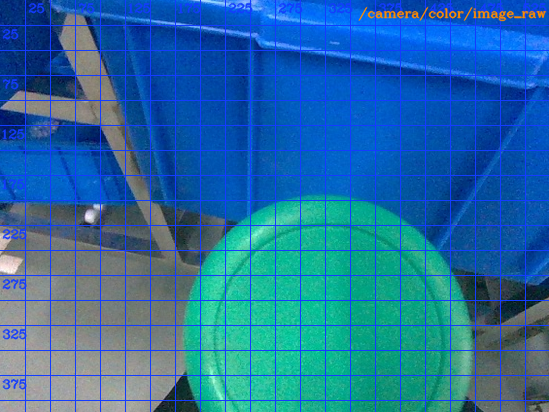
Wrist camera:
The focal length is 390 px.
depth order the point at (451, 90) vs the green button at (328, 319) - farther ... the point at (451, 90)
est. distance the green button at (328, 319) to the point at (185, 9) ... 17.3 centimetres
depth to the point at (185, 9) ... 18.6 centimetres
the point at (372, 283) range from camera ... 6.5 centimetres
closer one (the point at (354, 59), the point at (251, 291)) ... the point at (251, 291)
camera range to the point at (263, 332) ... 6.4 centimetres
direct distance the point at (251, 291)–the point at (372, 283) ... 2.0 centimetres
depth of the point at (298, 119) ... 22.2 centimetres
